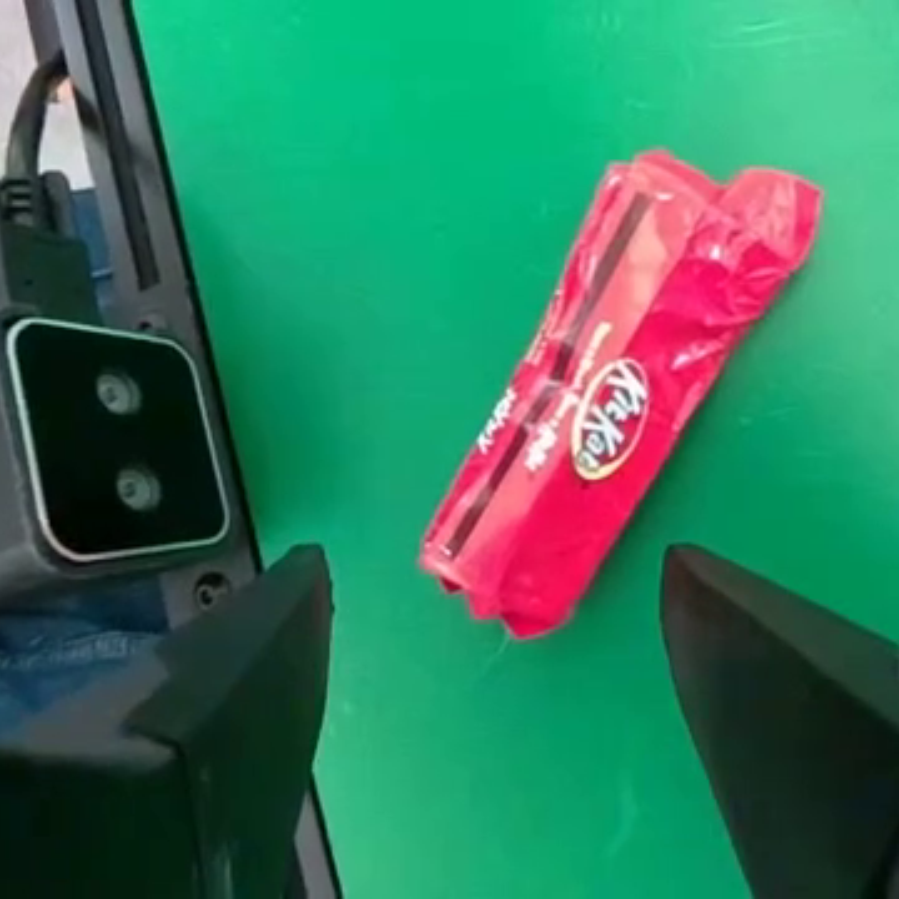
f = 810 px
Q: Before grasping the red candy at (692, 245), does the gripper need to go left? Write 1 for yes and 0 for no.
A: 0
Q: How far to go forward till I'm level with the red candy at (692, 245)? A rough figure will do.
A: 3 centimetres
